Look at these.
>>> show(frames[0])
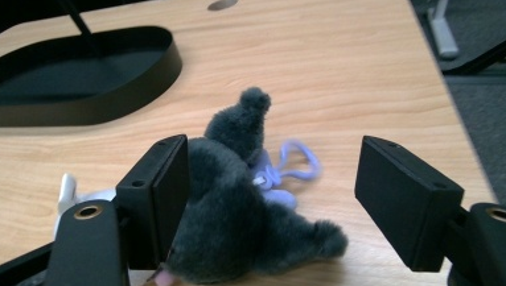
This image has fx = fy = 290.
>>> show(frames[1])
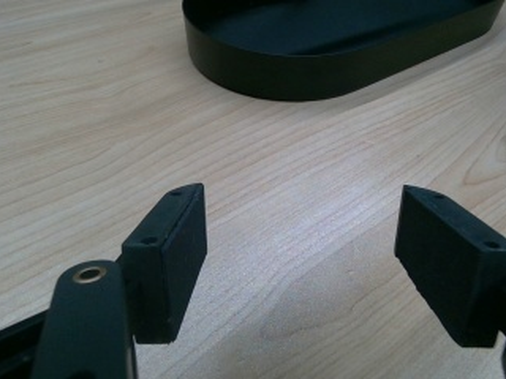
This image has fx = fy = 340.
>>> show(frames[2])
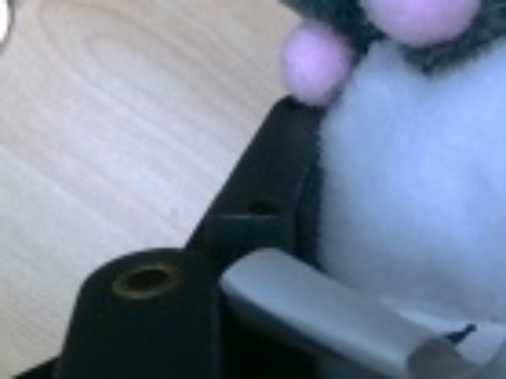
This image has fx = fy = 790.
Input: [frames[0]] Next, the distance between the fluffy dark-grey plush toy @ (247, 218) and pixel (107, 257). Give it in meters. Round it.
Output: 0.08 meters
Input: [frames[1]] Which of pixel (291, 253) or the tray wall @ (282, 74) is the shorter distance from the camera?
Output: pixel (291, 253)
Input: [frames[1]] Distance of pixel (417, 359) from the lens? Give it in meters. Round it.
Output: 0.12 meters
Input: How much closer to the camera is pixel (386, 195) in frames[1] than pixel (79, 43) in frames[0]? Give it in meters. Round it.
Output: 0.24 meters
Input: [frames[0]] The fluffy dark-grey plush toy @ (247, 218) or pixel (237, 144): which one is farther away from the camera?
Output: pixel (237, 144)
